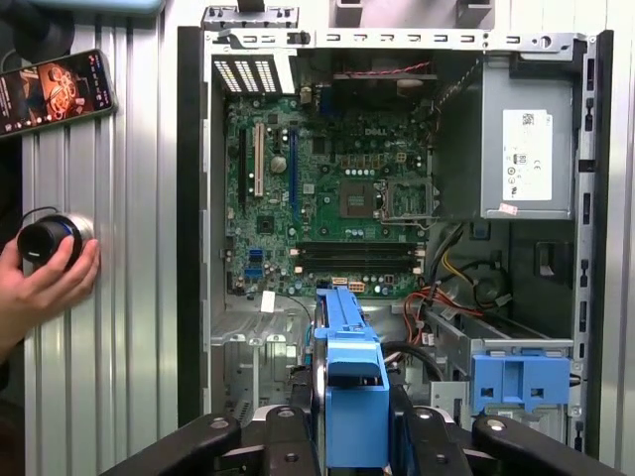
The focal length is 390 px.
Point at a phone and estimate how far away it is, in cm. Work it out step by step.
Pixel: (56, 89)
Edge pixels: (45, 61), (59, 121)
Apparent span = sqrt((59 - 45)^2 + (121 - 61)^2) = 62 px
Actual span: about 7.5 cm
Distance from the camera = focal length * actual span / apparent span = 390 * 7.5 / 62 = 47.2 cm
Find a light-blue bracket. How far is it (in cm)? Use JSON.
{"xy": [520, 382], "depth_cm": 33.3}
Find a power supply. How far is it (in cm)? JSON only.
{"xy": [520, 150], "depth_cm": 33.6}
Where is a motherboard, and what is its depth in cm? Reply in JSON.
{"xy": [337, 189], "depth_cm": 47.7}
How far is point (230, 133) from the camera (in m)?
0.47
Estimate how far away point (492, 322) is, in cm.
43.2
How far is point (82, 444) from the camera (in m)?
0.50
